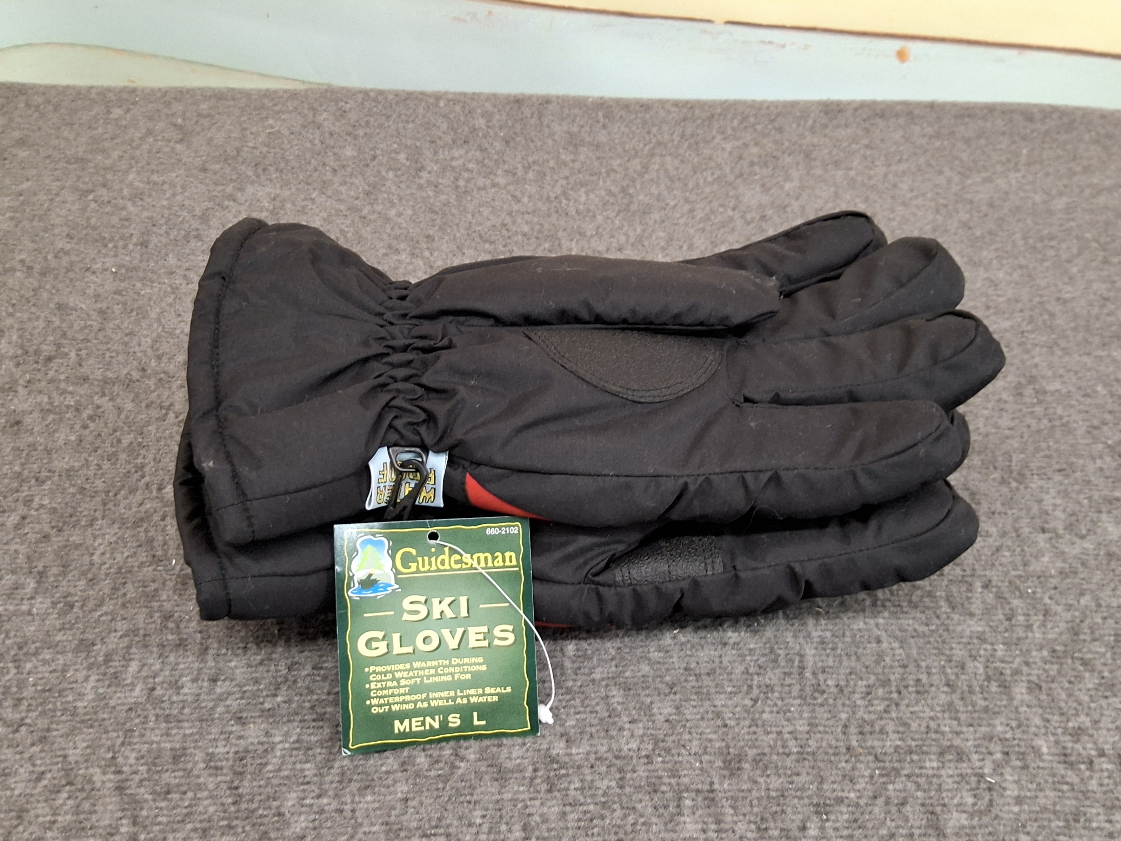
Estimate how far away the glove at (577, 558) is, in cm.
31.1
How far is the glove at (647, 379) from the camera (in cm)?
29.4
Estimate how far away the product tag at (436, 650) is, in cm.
26.1
